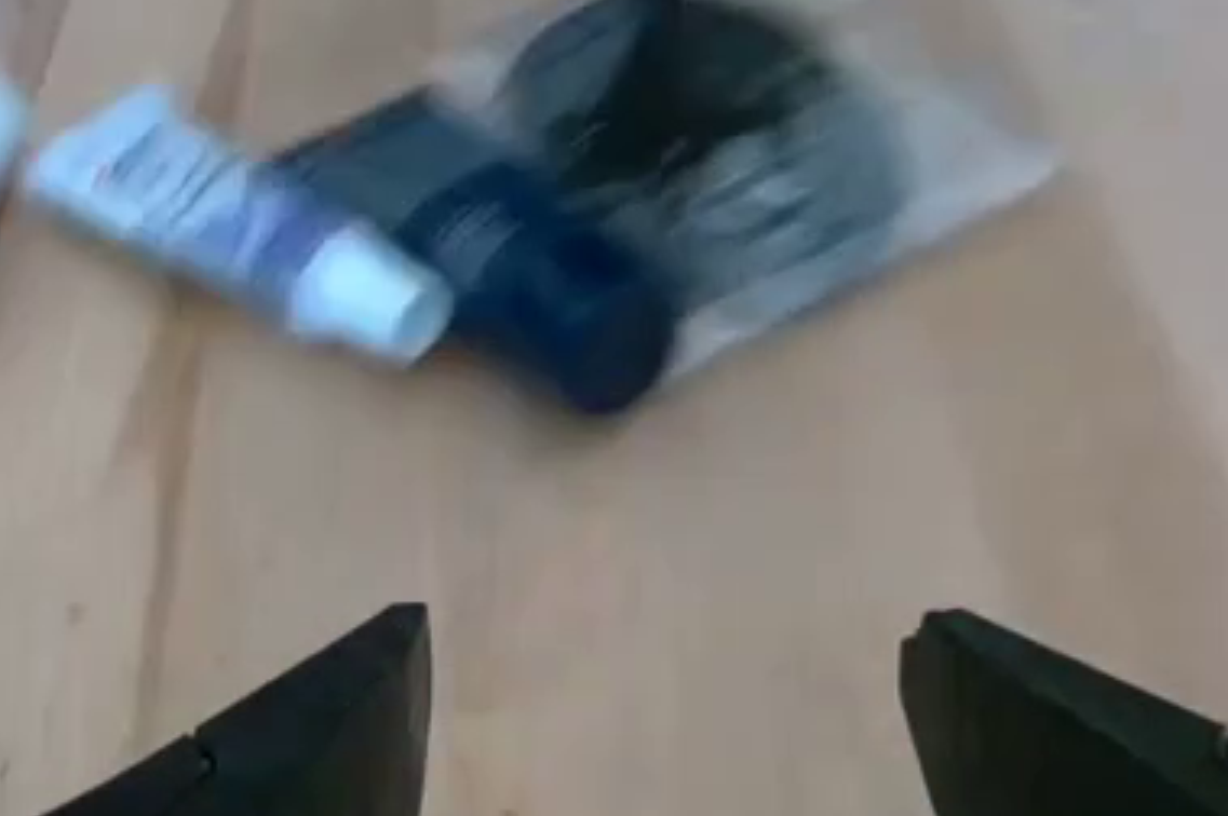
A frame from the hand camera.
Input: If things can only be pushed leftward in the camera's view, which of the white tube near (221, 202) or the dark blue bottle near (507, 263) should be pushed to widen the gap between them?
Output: the white tube
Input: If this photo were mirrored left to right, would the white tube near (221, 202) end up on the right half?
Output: yes
